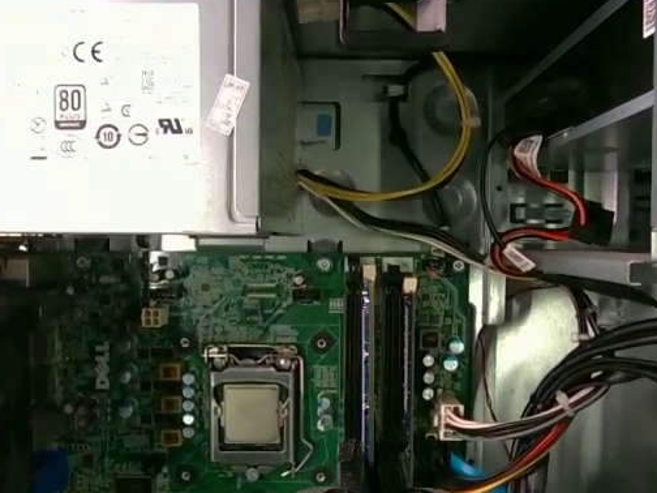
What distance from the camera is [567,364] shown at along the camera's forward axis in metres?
0.229

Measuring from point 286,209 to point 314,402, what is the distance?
122mm

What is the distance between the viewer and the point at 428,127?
28.9 centimetres

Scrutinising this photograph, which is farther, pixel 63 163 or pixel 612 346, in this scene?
pixel 612 346

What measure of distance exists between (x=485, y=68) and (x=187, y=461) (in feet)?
0.888

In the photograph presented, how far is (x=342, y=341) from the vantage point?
11.07 inches

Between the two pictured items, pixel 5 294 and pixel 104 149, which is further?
pixel 5 294

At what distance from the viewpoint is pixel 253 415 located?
27.6 cm

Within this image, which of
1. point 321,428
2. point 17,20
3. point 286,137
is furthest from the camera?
point 321,428

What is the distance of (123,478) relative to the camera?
11.12 inches

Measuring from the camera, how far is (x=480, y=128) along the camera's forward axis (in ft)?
0.933

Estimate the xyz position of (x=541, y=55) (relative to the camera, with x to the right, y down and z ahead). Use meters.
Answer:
(0.108, -0.097, 0.262)

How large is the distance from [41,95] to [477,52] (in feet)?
0.691

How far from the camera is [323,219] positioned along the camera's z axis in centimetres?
28.9

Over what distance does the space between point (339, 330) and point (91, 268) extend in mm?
140

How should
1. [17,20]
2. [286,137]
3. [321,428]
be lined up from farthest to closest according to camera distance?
[321,428] → [286,137] → [17,20]

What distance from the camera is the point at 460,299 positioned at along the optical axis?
0.280m

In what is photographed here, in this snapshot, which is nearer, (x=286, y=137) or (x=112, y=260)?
(x=286, y=137)

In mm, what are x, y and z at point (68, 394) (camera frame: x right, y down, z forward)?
(-144, 82, 285)

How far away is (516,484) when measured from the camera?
0.233 metres

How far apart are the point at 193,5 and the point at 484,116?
0.189 metres

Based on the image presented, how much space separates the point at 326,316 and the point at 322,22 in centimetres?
14.6

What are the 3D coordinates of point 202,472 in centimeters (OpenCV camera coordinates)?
(-7.0, 12.5, 28.3)
